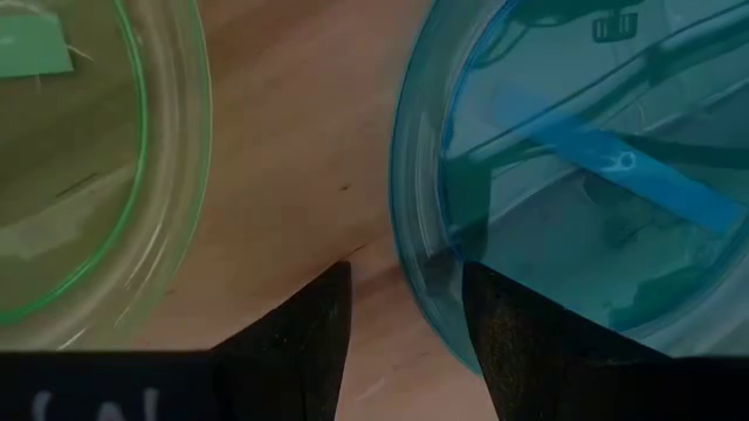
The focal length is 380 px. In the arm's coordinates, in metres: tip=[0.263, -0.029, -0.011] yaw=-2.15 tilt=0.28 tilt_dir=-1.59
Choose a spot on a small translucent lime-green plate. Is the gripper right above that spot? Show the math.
Small translucent lime-green plate: pixel (70, 153)
Where the gripper would land: (410, 277)
Gap right in the picture ~ -0.083 m
Gap up in the picture ~ 0.037 m
Picture right, in the arm's axes = (cos(yaw), sin(yaw)) = (cos(-2.15), sin(-2.15)) = (-0.547, -0.837)
Picture up, in the arm's axes = (-sin(yaw), cos(yaw)) = (0.837, -0.547)
Move = gap right * picture right + gap up * picture up = -0.083 * (-0.547, -0.837) + 0.037 * (0.837, -0.547) = (0.076, 0.049) m
Target = tip + move = (0.263, -0.029) + (0.076, 0.049) = (0.339, 0.020) m
Length of the move = sqrt(0.076**2 + 0.049**2) = 0.090 m
Lined up (within 0.02 m)? 0.090 >= 0.02, so no
